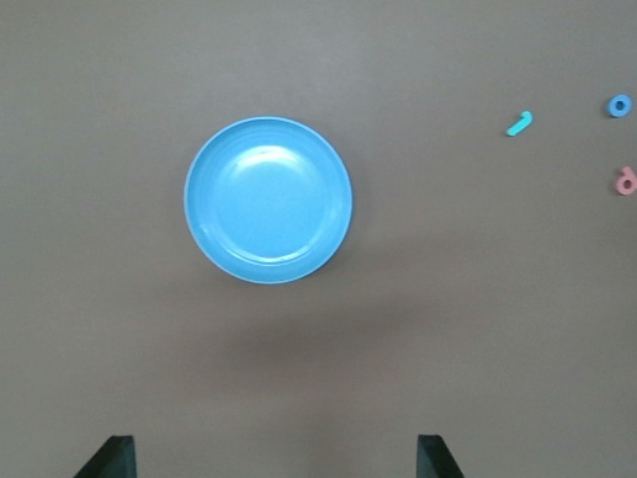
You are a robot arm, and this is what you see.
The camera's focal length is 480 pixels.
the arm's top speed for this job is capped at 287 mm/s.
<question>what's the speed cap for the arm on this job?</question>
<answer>the arm is capped at 287 mm/s.</answer>
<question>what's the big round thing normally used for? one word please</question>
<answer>eating</answer>
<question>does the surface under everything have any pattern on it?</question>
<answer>no, it's plain with soft shadows</answer>
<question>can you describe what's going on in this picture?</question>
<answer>a round blue plate sits on a plain grayish-brown surface, with a few small colorful number-like pieces off to the right. two dark gripper fingers poke in at the bottom edge, and they aren't holding anything.</answer>
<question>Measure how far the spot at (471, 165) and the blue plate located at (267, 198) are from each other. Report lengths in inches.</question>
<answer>About 9.9 inches</answer>
